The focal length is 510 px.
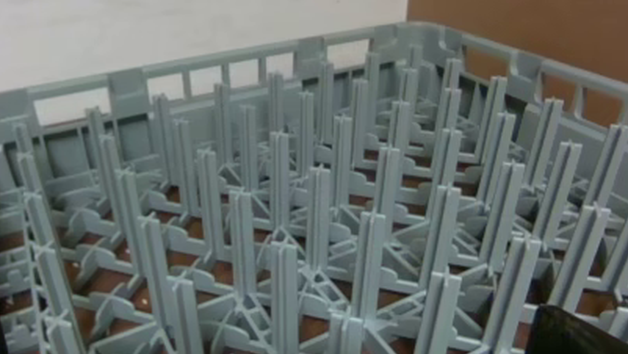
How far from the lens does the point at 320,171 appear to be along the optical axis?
0.317 m

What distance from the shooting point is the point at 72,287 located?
31.9 centimetres

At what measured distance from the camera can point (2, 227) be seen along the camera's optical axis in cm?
37.2

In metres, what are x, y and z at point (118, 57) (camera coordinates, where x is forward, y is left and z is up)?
(0.560, 0.224, 0.137)

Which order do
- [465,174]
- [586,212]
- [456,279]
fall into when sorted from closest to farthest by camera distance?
1. [456,279]
2. [586,212]
3. [465,174]

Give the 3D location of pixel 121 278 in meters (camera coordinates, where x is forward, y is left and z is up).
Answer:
(0.336, 0.131, -0.069)

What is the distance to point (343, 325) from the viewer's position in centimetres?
21.0

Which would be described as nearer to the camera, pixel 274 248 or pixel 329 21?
pixel 274 248

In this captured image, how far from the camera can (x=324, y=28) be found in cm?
67.5

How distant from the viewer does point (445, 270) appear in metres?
0.326

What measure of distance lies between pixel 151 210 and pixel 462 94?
32.7 cm

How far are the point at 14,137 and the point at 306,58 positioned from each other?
27.4 centimetres

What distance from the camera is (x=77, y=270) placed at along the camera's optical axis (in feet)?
1.119

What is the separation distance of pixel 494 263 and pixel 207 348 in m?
0.193

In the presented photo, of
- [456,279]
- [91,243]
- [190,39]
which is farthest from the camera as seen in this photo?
[190,39]

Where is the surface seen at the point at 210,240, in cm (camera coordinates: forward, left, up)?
(35.6, 7.4, -4.5)

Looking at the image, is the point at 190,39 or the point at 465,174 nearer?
the point at 465,174

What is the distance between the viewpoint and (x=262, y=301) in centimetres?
31.4

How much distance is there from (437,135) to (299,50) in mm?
155

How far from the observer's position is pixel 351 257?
1.154 ft

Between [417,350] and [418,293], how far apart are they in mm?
69

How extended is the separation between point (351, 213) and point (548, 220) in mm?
137

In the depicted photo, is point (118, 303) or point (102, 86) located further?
point (102, 86)
